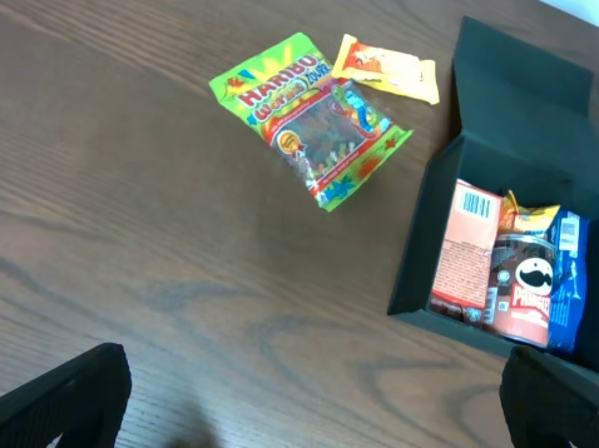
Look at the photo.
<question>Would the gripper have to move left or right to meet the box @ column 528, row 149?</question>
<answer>Right.</answer>
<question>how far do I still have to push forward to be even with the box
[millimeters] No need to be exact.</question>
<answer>340mm.</answer>
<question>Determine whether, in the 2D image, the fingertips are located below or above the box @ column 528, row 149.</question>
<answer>Below.</answer>
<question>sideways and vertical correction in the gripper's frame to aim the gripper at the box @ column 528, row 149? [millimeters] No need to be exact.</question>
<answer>222mm to the right / 43mm down.</answer>
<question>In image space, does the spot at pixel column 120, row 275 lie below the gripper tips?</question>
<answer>No.</answer>
